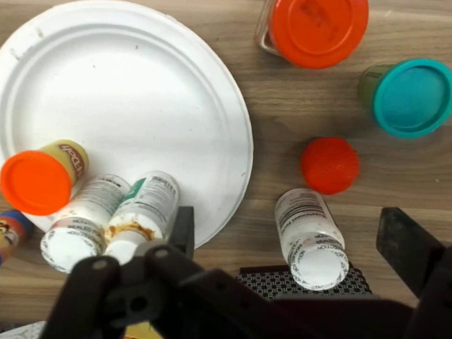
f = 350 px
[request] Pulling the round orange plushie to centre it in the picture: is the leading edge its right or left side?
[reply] left
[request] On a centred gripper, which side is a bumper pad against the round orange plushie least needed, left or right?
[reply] left
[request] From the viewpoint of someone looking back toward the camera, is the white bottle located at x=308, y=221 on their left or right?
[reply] left
